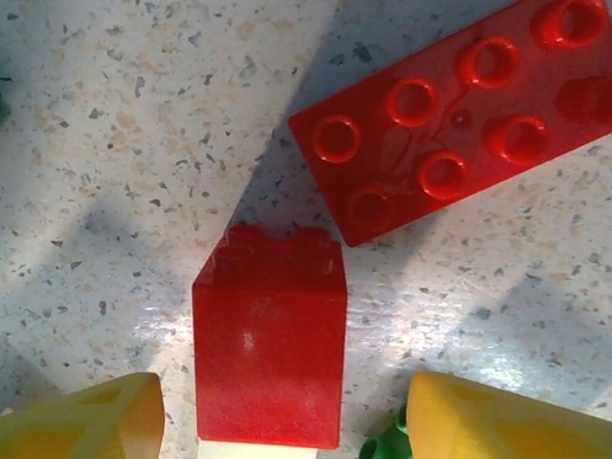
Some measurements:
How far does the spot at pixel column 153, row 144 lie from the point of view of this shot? Depth: 11.9 cm.
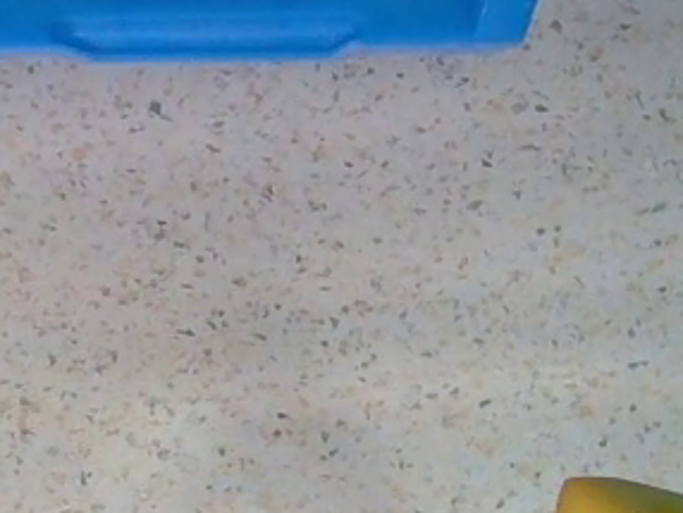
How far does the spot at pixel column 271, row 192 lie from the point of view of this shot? Depth: 28.0 cm.
